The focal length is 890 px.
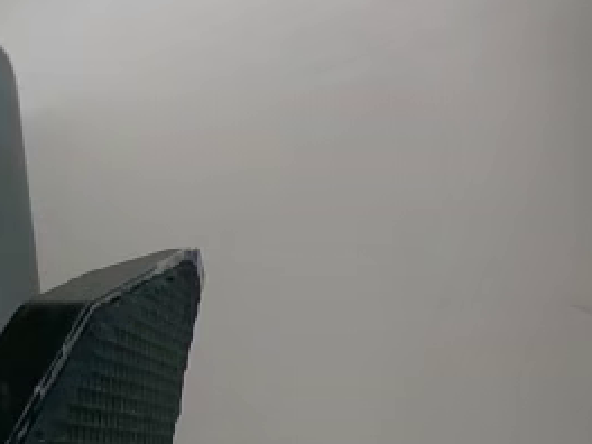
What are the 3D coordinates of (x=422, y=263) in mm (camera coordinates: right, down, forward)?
(22, 7, 153)

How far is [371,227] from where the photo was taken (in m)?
0.162

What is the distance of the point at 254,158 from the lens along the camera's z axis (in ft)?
0.599

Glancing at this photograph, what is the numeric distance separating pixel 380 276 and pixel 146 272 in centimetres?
7.0

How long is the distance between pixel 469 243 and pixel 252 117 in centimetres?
6.0

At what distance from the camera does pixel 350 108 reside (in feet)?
0.602

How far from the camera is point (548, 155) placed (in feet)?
0.525

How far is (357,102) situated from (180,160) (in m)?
0.039

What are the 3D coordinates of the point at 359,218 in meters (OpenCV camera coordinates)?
(0.012, -0.001, 0.164)

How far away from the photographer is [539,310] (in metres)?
0.140

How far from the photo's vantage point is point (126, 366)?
0.274 feet

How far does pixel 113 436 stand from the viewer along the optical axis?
0.079 metres

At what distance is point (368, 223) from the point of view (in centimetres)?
16.3

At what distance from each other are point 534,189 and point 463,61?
3.9cm

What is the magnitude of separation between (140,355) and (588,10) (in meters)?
0.134

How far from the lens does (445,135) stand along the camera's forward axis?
0.171 meters

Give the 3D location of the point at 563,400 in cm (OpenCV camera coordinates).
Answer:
(4.0, 2.7, 12.9)
